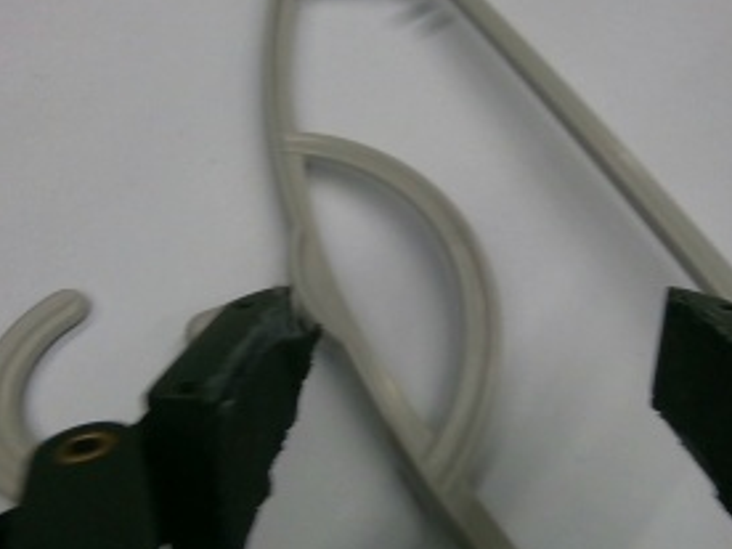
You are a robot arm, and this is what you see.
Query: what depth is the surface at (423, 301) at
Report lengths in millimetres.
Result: 174 mm
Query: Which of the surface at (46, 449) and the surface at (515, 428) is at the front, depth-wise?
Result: the surface at (46, 449)
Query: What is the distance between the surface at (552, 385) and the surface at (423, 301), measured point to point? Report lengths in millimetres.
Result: 45 mm
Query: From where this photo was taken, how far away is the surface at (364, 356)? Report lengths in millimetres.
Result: 164 mm
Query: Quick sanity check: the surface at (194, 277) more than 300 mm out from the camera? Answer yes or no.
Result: no
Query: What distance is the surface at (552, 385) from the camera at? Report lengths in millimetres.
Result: 156 mm
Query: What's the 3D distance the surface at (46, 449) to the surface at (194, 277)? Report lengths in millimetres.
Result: 118 mm
